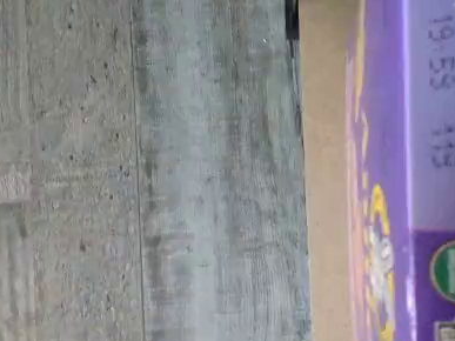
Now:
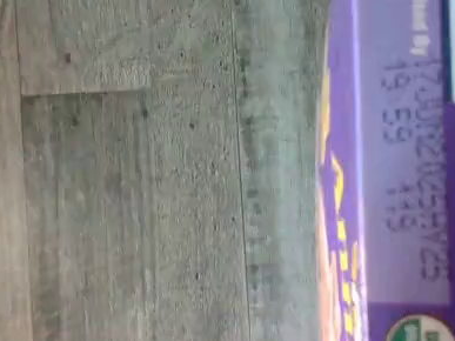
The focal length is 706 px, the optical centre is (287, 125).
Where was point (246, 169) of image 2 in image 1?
[150, 304]
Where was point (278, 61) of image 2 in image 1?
[193, 164]
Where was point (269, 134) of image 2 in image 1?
[181, 258]
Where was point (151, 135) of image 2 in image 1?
[30, 260]
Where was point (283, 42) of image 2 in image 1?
[201, 140]
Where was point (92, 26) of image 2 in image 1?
out of view
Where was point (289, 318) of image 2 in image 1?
out of view
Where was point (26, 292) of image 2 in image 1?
out of view
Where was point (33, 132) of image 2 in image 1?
out of view
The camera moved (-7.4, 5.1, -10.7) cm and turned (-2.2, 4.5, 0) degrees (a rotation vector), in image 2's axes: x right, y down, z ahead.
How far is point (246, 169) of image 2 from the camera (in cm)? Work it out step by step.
Same point in image 1: (150, 304)
Lens distortion: small
With the camera's turn undone = (150, 304) rotated by (2.2, -4.5, 0) degrees = (93, 278)
Parallax in x = 93 - 246 = -153 px
Pixels from centre = 93 - 287 = -194 px
Depth = (focal length · move right - pixels from centre · move ahead) / parallax = (706 · (-7.4) - (-194) · (-10.7)) / (-153) = (-5224.4 - 2075.8) / (-153) = -7300.2 / (-153) = 47.7 cm
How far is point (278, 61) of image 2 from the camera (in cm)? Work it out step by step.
Same point in image 1: (193, 164)
Lens distortion: small
With the camera's turn undone = (193, 164) rotated by (2.2, -4.5, 0) degrees = (136, 137)
Parallax in x = 136 - 278 = -142 px
Pixels from centre = 136 - 287 = -151 px
Depth = (focal length · move right - pixels from centre · move ahead) / parallax = (706 · (-7.4) - (-151) · (-10.7)) / (-142) = (-5224.4 - 1615.7) / (-142) = -6840.1 / (-142) = 48.2 cm
